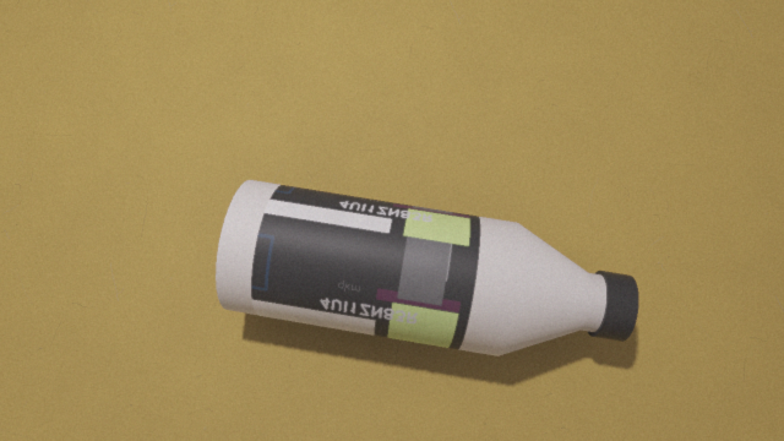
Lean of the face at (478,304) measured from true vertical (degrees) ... 64
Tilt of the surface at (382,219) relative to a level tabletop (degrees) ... 31
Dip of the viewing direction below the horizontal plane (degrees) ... 74
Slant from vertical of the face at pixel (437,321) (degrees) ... 43
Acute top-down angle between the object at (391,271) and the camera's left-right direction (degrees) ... 9
